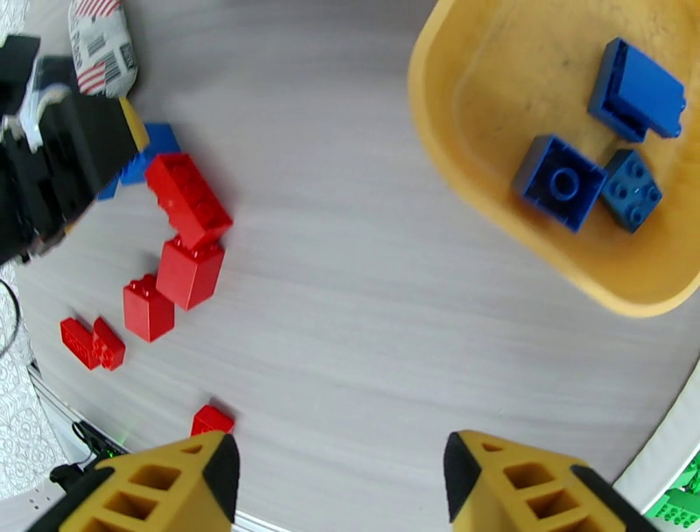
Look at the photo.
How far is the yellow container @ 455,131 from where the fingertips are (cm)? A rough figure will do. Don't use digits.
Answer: fifteen centimetres
